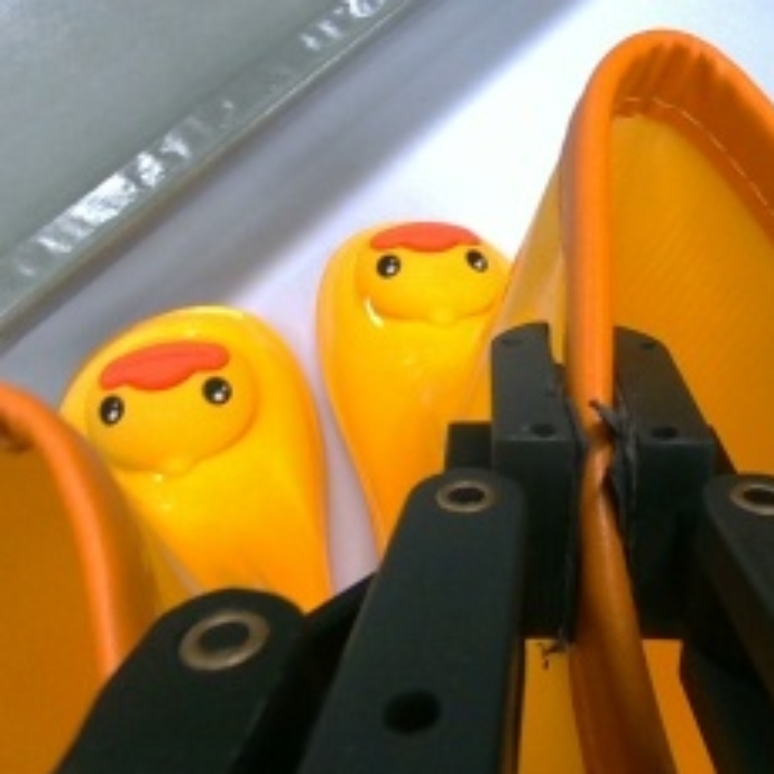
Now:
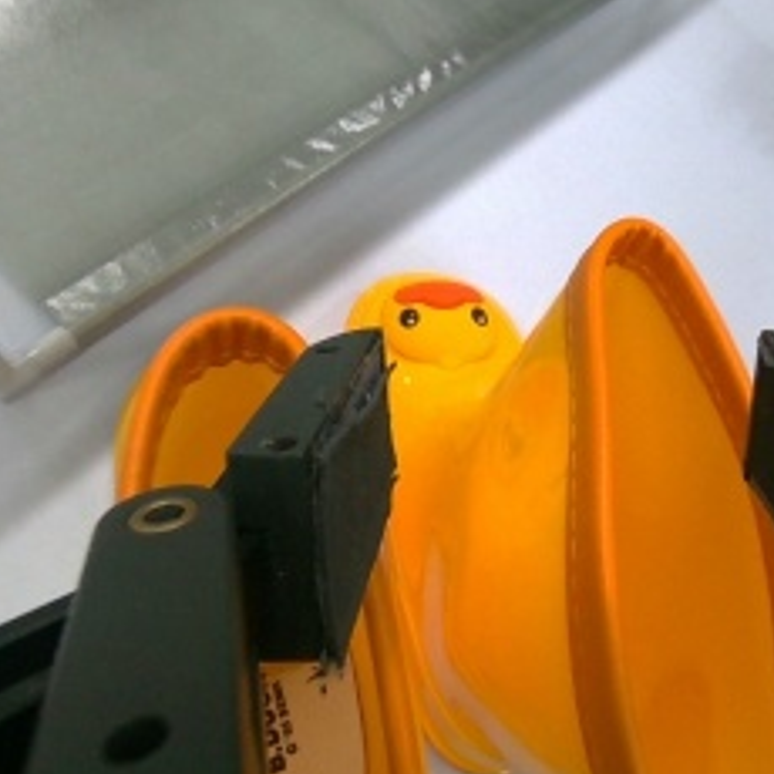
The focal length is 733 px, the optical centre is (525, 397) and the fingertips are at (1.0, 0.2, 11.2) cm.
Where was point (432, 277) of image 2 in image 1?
[417, 221]
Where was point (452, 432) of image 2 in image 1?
[441, 400]
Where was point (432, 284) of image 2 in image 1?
[417, 227]
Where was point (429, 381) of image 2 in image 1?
[415, 341]
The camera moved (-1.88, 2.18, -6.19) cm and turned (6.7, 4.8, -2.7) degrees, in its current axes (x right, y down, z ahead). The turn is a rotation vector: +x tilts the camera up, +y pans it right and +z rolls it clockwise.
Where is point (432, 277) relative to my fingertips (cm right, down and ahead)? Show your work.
Match in image 1: (417, 221)
Lens distortion: small
With the camera's turn undone = (417, 221) rotated by (-6.7, -4.8, 2.7) degrees = (363, 301)
Shift in x = 363 - 432 = -69 px
Pixels from centre = 363 - 525 = -162 px
Depth = (focal length · move right - pixels from centre · move ahead) / shift = (733 · (-1.88) - (-162) · (-6.19)) / (-69) = (-1378.04 - 1002.78) / (-69) = -2380.82 / (-69) = 34.5 cm
Right of the camera = (x - centre x) · depth / focal length = (432 - 525) · 34.5 / 733 = -4.4 cm
Down from the camera = (y - centre y) · depth / focal length = (277 - 397) · 34.5 / 733 = -5.6 cm
From the fingertips = (right, down, depth) - fingertips = (-4.4, -5.6, 34.5) - (1.0, 0.2, 11.2) = (-5.4, -5.8, 23.3) cm
Would closing now pinch that exact spot? no
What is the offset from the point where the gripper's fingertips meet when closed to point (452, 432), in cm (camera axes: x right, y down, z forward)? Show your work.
Match in image 1: (441, 400)
Lens distortion: small
With the camera's turn undone = (441, 400) rotated by (-6.7, -4.8, 2.7) degrees = (375, 481)
Shift in x = 375 - 452 = -77 px
Pixels from centre = 375 - 525 = -150 px
Depth = (focal length · move right - pixels from centre · move ahead) / shift = (733 · (-1.88) - (-150) · (-6.19)) / (-77) = (-1378.04 - 928.5) / (-77) = -2306.54 / (-77) = 30.0 cm
Right of the camera = (x - centre x) · depth / focal length = (452 - 525) · 30.0 / 733 = -3.0 cm
Down from the camera = (y - centre y) · depth / focal length = (432 - 397) · 30.0 / 733 = 1.4 cm
From the fingertips = (right, down, depth) - fingertips = (-3.0, 1.4, 30.0) - (1.0, 0.2, 11.2) = (-4.0, 1.2, 18.8) cm
Would closing now pinch that exact spot? no
